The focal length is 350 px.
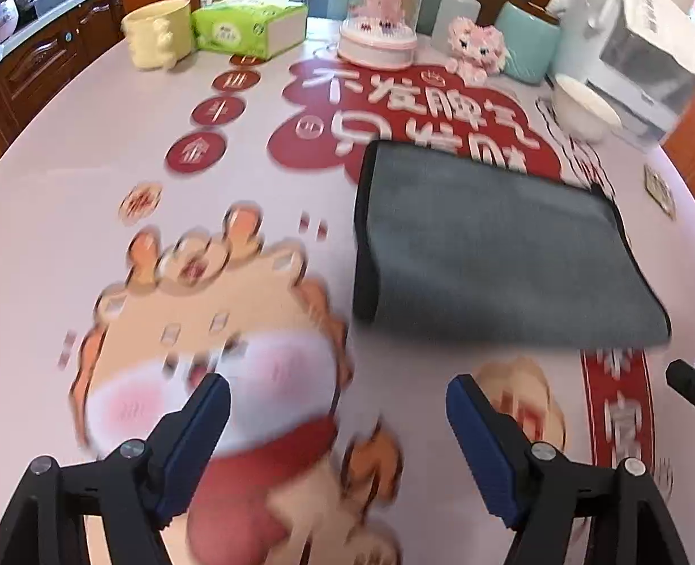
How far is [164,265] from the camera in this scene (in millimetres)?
217

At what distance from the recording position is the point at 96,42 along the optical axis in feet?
3.19

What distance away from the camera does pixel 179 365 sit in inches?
7.32

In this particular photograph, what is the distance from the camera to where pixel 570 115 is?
0.36 m

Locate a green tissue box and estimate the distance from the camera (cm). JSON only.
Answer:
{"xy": [249, 28], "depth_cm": 33.3}

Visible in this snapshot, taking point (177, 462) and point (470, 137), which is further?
point (470, 137)

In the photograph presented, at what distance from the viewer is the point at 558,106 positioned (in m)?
0.38

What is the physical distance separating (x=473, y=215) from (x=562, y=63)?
43.4 centimetres

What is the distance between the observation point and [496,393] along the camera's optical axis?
20.2 centimetres

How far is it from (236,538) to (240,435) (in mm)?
61

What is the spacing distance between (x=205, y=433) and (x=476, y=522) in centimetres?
17.0

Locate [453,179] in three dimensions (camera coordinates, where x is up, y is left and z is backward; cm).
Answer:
(8.8, -9.1, -28.0)

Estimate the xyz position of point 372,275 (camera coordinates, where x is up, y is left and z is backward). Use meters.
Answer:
(0.004, -0.014, -0.198)

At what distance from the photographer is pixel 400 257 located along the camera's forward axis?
212mm

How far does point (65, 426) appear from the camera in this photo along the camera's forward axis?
0.15m

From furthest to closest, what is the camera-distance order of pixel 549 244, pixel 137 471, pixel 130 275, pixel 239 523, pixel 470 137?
1. pixel 470 137
2. pixel 549 244
3. pixel 130 275
4. pixel 239 523
5. pixel 137 471

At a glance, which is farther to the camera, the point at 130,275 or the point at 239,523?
the point at 130,275

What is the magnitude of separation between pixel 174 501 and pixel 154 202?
0.24 meters
